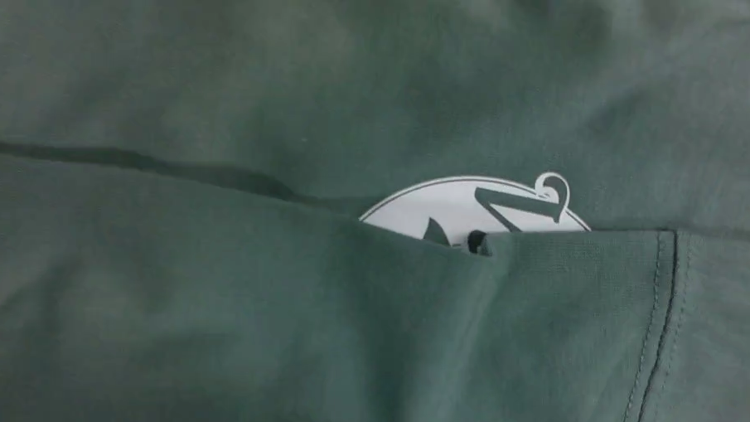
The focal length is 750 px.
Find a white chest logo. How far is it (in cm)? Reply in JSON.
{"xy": [469, 207], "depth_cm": 18.5}
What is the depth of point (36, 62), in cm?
18.8
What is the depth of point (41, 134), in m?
0.188
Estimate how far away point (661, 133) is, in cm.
18.1
